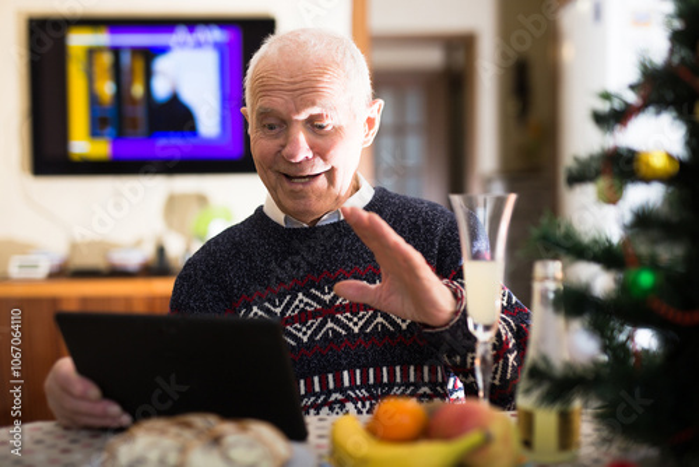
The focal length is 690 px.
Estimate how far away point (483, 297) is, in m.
0.808
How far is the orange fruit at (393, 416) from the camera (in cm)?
66.7
